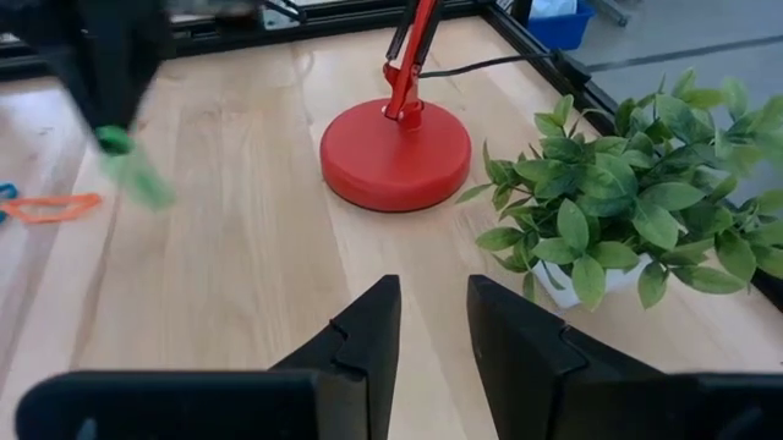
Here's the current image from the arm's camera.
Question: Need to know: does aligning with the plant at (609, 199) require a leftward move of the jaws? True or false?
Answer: False.

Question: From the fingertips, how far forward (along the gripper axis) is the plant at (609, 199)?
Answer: ~8.6 centimeters.

